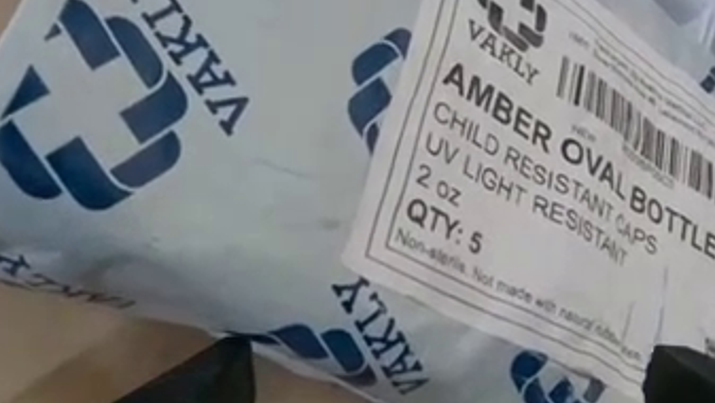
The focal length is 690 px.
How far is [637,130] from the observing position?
0.143 metres

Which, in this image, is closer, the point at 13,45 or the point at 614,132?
the point at 13,45

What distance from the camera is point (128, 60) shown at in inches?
3.62

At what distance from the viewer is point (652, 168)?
14.2 centimetres

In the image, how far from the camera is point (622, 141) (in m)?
0.140

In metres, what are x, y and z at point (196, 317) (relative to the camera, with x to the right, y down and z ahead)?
(-0.024, 0.017, 0.102)

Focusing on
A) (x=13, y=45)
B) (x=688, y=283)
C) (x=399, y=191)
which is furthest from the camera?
(x=688, y=283)

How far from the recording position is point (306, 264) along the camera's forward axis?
10.0cm

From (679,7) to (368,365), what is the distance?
0.133 metres

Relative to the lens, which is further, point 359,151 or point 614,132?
point 614,132

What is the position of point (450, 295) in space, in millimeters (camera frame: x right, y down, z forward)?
(15, 15, 110)

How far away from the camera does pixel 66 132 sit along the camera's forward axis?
8.7 centimetres

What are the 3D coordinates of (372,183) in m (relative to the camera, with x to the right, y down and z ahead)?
(0.002, -0.003, 0.107)

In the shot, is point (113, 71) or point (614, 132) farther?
point (614, 132)

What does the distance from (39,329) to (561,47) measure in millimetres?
111

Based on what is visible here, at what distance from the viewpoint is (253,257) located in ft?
0.315

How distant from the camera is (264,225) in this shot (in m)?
0.097

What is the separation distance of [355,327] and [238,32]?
47 millimetres

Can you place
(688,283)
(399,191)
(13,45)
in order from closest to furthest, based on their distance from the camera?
(13,45) < (399,191) < (688,283)

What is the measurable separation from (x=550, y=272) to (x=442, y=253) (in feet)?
0.077

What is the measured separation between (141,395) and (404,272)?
0.043 m

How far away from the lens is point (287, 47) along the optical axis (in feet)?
0.346
